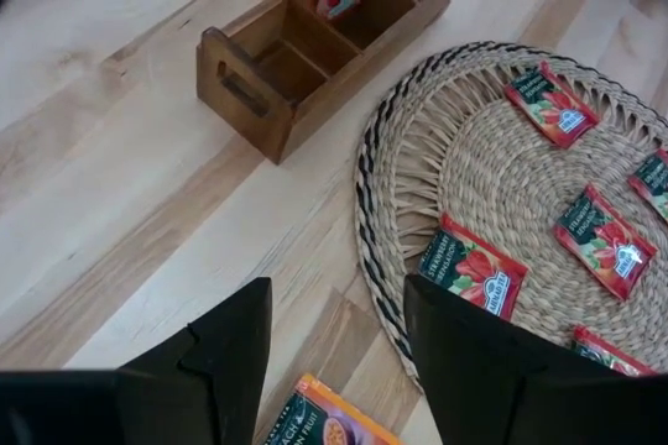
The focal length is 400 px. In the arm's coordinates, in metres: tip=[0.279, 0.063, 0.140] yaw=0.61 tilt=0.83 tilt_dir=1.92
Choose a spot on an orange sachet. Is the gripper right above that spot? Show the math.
Orange sachet: pixel (321, 425)
Spot straight below the gripper: (258, 359)
Error right in the picture ≈ 0.038 m
Error up in the picture ≈ -0.035 m
Picture right, in the arm's axes = (cos(yaw), sin(yaw)) = (cos(0.61), sin(0.61)) = (0.820, 0.573)
Picture up, in the arm's axes = (-sin(yaw), cos(yaw)) = (-0.573, 0.820)
Move = error right · picture right + error up · picture up = 0.038 · (0.820, 0.573) + (-0.035) · (-0.573, 0.820) = (0.051, -0.007) m
Target = tip + move = (0.279, 0.063) + (0.051, -0.007) = (0.330, 0.056) m
Distance to move = √(0.051² + (-0.007)²) = 0.051 m
Lined up (within 0.02 m)? 0.051 ≥ 0.02, so no
